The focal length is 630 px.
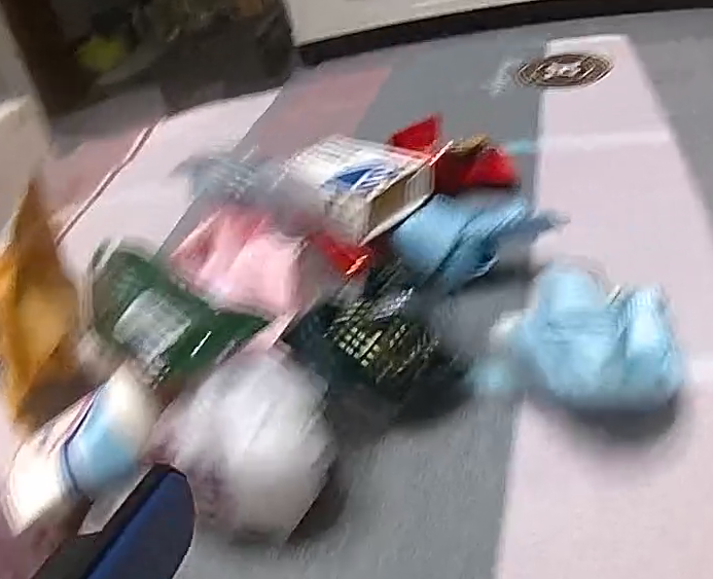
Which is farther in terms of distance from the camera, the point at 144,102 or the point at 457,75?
the point at 144,102

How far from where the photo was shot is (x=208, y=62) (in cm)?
184.6

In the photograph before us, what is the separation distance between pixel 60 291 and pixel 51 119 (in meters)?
2.942

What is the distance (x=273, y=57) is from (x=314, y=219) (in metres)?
1.715

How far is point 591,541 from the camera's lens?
0.207 m

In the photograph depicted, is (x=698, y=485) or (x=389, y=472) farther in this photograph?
(x=389, y=472)

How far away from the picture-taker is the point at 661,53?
1.448 metres

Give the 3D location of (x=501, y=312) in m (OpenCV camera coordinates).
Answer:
(0.072, 0.011, 0.311)

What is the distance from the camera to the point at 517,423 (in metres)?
0.258

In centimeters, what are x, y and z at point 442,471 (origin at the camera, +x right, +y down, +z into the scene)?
(3.4, 7.5, 25.2)

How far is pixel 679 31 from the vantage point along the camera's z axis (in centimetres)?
153.4

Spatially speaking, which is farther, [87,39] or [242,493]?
[87,39]

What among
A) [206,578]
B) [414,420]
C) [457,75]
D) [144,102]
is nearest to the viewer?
[206,578]

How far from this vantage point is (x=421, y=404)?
0.927 feet

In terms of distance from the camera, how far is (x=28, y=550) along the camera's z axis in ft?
0.818

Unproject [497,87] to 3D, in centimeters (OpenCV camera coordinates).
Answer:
(11.7, -17.4, 51.6)

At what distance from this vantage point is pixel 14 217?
320 millimetres

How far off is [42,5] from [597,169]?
317.0 centimetres

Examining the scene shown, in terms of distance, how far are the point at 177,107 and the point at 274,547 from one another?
6.285 ft

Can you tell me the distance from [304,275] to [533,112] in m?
0.261

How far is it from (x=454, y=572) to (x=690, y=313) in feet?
0.536

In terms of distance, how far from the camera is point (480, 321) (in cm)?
31.2

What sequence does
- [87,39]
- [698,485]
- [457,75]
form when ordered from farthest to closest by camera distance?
1. [87,39]
2. [457,75]
3. [698,485]
